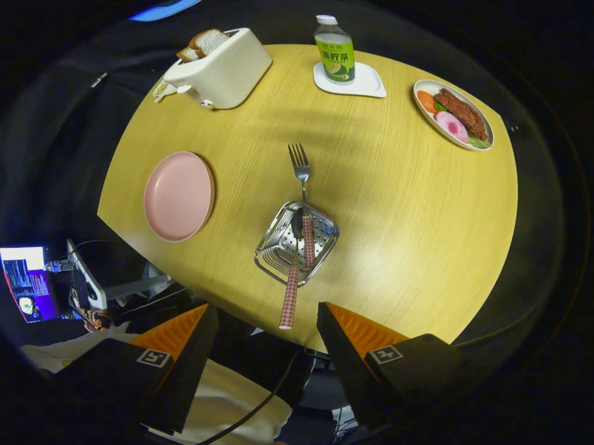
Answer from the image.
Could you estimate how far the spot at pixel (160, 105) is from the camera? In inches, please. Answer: I'd say 16.6 in.
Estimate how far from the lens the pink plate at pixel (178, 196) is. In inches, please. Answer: Maybe 14.8 in.
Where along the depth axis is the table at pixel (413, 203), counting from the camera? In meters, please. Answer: 0.296 m.
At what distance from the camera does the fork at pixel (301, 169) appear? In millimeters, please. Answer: About 321 mm from the camera.
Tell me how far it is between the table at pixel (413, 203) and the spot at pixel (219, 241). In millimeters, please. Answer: About 352 mm.
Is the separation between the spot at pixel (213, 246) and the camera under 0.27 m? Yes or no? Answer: No
